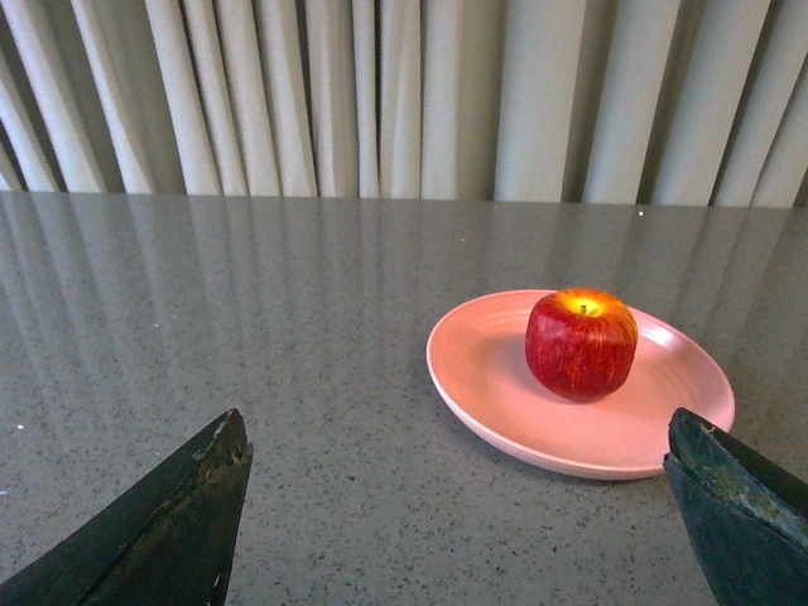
Would turning the camera right reduce the error in centring the apple? yes
If someone blew on the apple from the side facing the middle of the photo, which way would it drift in the image, right or left? right
Hit the shallow pink plate near [610, 438] from its left side, as seen in the image: would it move toward the picture's middle? no
